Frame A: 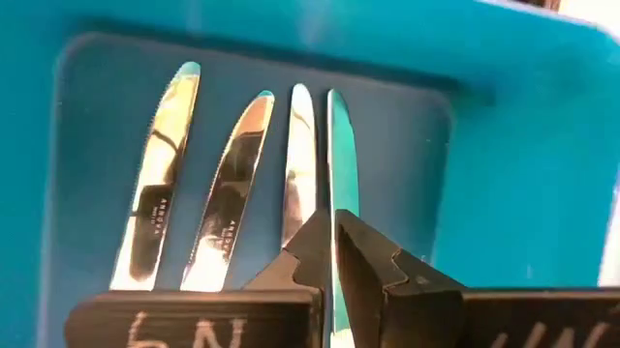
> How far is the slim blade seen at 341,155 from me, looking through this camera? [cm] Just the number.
14.2
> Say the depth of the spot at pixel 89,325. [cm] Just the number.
3.3
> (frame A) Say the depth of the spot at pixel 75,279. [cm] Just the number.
12.6
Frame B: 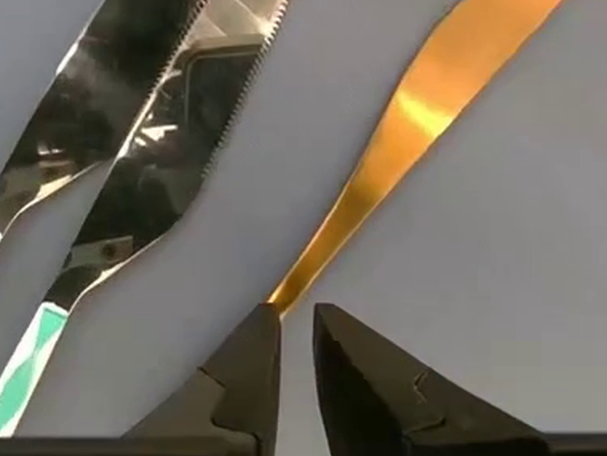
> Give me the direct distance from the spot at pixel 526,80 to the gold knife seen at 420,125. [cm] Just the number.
2.5
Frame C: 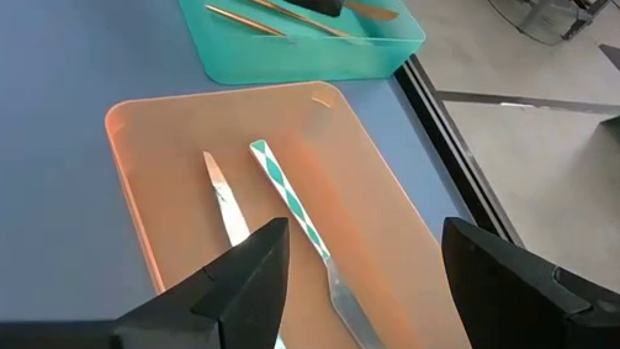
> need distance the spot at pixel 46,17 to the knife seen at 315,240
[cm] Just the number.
32.0
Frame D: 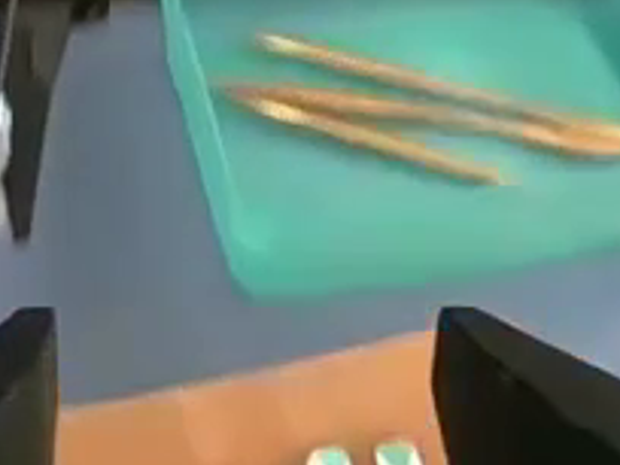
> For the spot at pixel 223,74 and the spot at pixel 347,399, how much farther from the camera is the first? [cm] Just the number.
15.4
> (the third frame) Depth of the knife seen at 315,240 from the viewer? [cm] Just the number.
32.3
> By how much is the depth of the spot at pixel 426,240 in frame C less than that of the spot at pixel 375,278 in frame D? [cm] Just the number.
15.1
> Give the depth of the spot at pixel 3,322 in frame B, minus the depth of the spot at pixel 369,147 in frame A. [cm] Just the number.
-2.7
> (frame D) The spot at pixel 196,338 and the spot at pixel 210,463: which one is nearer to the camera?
spot at pixel 210,463
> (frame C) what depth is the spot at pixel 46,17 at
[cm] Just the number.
38.1
